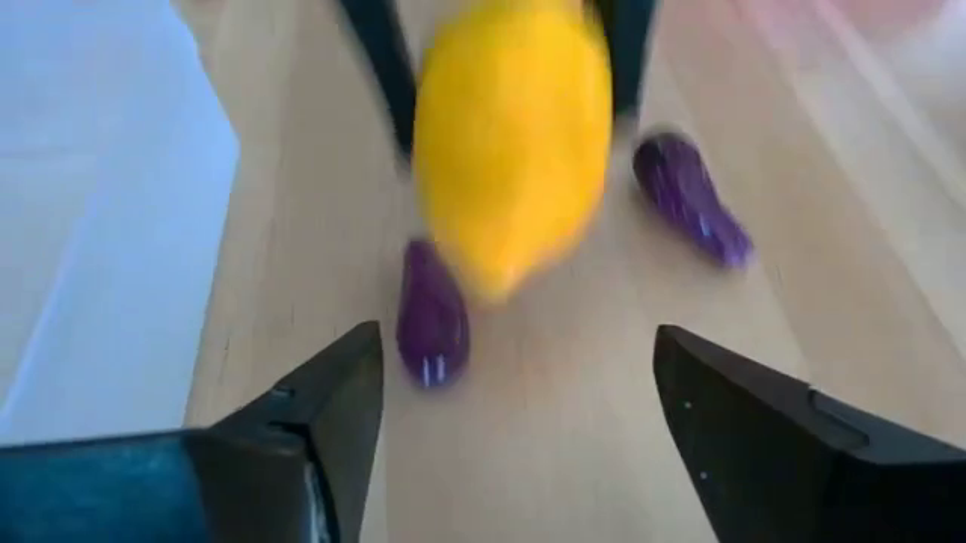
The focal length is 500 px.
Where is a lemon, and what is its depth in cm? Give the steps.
Position in the image: (510, 144)
Opposite edges: (414, 152), (609, 152)
Size in the image = 609 - 414 = 195 px
Real size ≈ 4.3 cm
Depth = focal length * real size / size in the image = 500 * 4.3 / 195 = 11.0 cm
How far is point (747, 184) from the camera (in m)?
0.20
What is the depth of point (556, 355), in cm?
17.1
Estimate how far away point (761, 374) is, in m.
0.08
